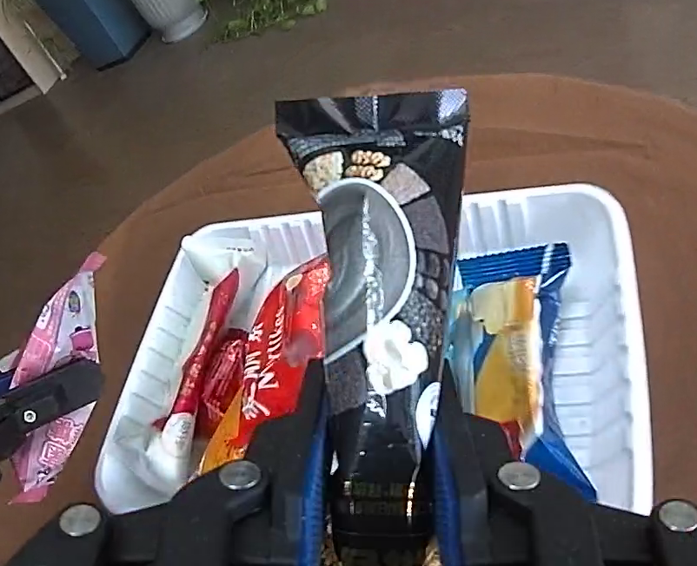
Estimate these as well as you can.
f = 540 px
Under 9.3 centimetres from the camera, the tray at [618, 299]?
no
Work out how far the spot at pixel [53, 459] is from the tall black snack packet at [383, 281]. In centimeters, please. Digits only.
17.1
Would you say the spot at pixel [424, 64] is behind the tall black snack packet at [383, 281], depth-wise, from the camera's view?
yes
